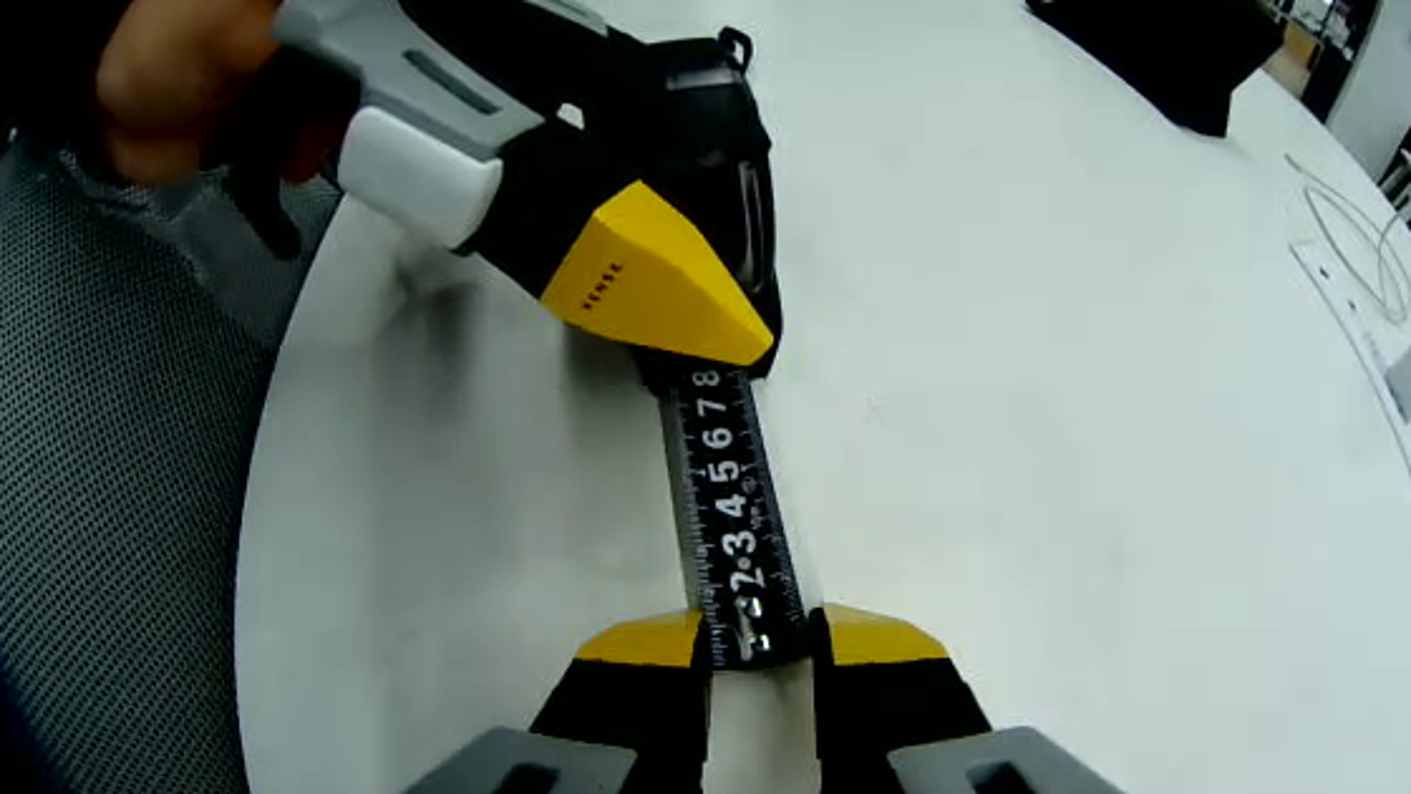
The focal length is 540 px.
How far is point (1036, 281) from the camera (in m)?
0.184
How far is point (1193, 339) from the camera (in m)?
0.168
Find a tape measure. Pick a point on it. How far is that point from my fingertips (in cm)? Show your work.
Where the fingertips would meet: at (760, 604), depth ~ 12.5 cm
Tape measure: at (731, 528), depth ~ 12.2 cm
Forward = object depth - fingertip depth = 12.2 - 12.5 = -0.3 cm
Right of the fingertips ~ -0.7 cm
Down from the fingertips ~ -2.2 cm
Straight-line distance = sqrt(forward**2 + right**2 + down**2) = sqrt((-0.3)**2 + (-0.7)**2 + (-2.2)**2) = 2.3 cm
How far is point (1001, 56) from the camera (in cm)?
30.7
